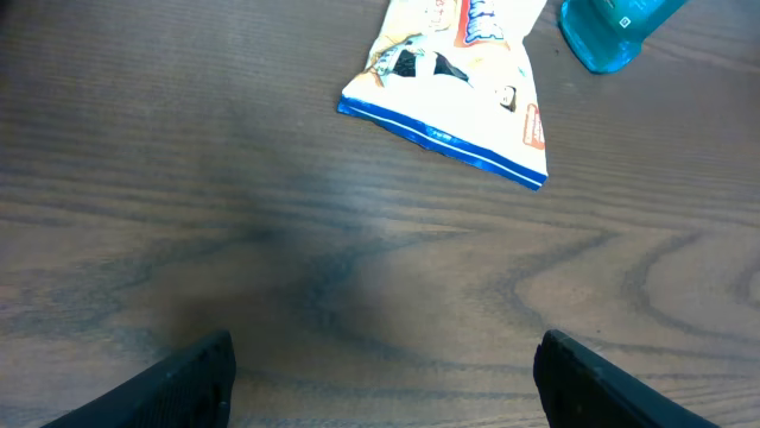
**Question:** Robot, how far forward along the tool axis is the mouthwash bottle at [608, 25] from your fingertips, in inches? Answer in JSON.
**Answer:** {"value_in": 10.5}

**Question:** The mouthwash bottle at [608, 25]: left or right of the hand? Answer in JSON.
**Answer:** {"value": "right"}

